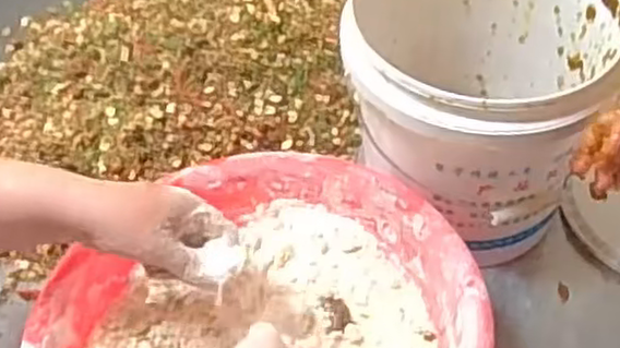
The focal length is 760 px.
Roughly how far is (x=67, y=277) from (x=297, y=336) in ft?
0.65

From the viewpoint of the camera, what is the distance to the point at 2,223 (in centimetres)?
60.1

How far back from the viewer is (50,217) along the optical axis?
59.8cm

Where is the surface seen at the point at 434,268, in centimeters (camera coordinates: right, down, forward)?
(11.6, 8.8, 69.0)

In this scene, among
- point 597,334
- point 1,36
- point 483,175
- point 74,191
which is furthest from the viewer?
point 1,36

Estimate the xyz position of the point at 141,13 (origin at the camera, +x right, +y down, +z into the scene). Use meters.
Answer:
(-0.192, -0.185, 0.936)

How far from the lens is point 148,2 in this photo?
950 mm

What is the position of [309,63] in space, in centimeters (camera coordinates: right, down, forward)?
(0.3, -13.2, 93.8)

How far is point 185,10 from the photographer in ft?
3.08

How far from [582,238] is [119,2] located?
0.62 metres

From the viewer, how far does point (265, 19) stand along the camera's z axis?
0.93 metres

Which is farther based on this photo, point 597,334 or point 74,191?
point 597,334

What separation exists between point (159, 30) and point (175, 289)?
40.1 centimetres

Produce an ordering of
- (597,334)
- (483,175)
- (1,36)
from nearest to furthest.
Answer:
(483,175) → (597,334) → (1,36)

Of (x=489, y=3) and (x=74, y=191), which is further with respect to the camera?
(x=489, y=3)

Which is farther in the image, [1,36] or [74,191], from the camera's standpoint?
[1,36]

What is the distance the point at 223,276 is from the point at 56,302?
0.493 feet

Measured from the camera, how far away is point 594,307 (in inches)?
30.14

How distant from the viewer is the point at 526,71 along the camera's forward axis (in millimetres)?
850

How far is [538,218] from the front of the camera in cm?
75.4

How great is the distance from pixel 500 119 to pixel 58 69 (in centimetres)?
54.1

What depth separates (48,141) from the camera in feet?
2.81

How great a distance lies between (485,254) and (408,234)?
139 millimetres
